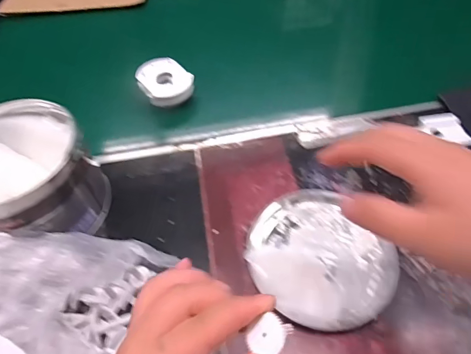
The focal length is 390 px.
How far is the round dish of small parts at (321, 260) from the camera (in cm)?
36.3
